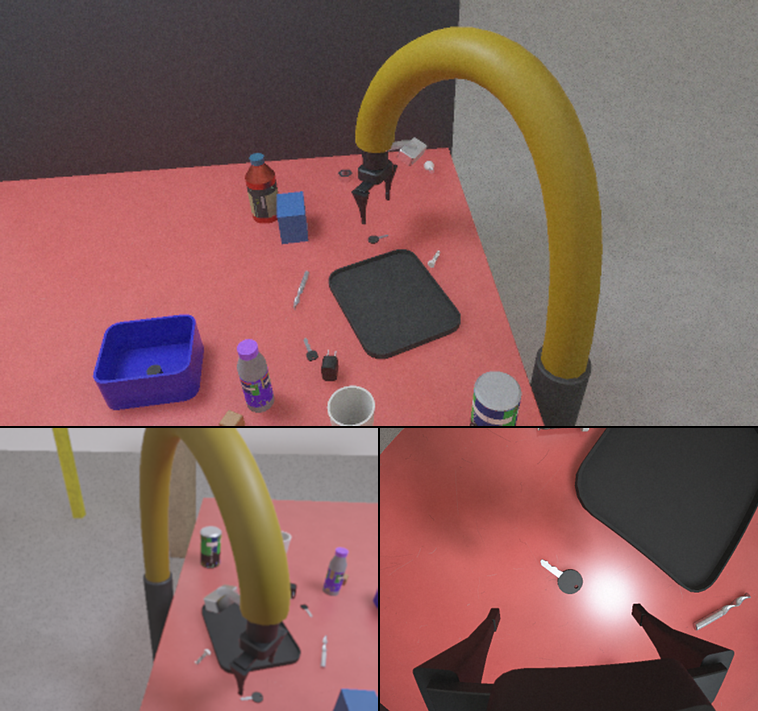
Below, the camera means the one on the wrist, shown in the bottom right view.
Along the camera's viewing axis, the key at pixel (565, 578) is 8.8 inches out.
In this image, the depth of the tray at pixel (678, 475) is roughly 8.3 inches.
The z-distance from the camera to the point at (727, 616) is 10.7 inches.
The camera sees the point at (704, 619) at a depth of 10.1 inches.
